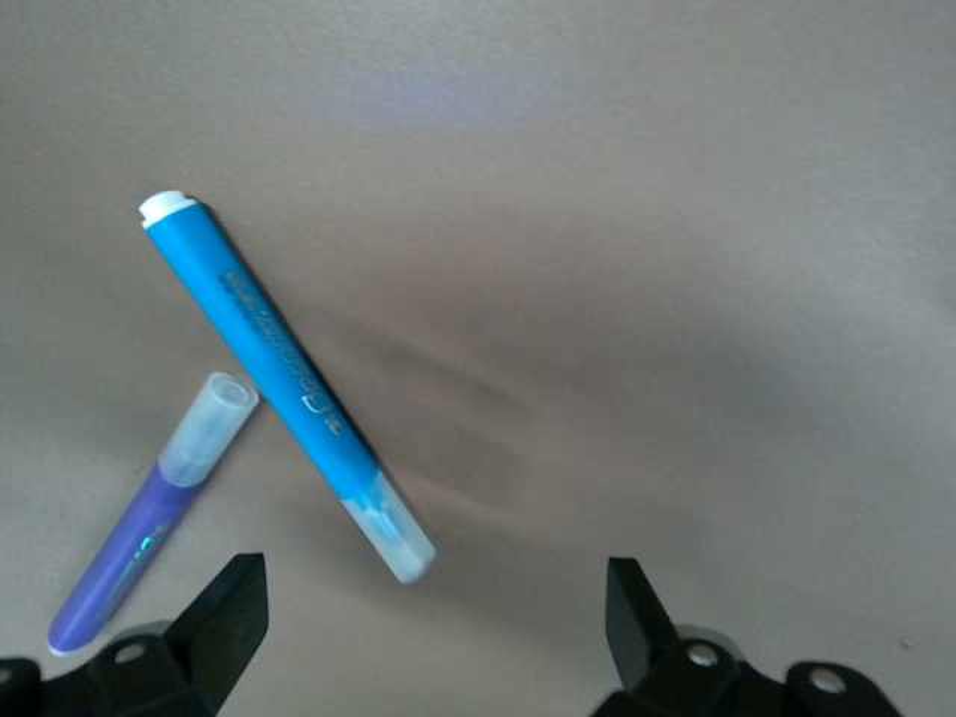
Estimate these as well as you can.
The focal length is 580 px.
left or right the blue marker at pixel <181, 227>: Left
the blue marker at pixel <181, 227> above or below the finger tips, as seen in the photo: Above
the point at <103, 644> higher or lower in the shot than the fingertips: Lower
